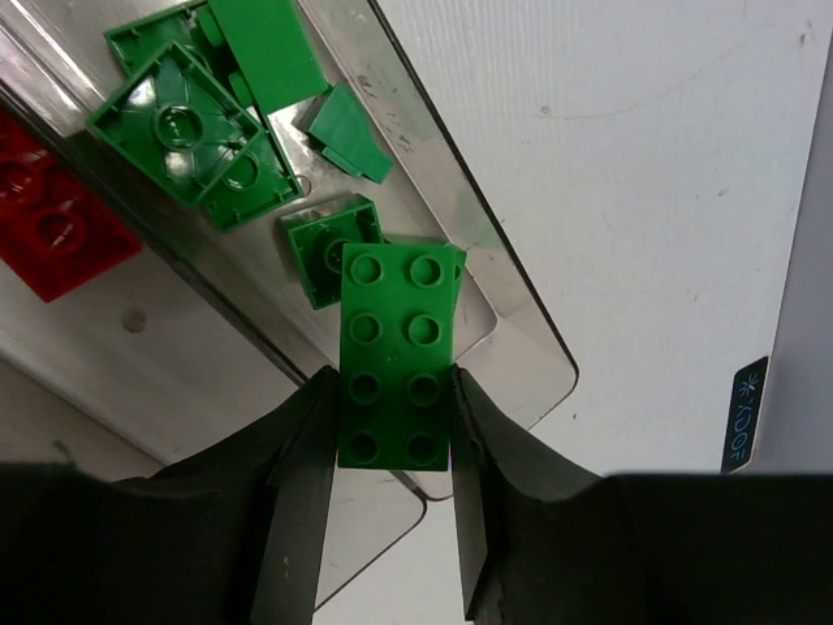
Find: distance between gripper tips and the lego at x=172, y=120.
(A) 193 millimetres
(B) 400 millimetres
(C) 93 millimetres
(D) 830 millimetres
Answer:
C
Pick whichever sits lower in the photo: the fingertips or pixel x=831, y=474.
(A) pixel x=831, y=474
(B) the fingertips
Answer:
A
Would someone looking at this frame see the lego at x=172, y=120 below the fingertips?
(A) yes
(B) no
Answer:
B
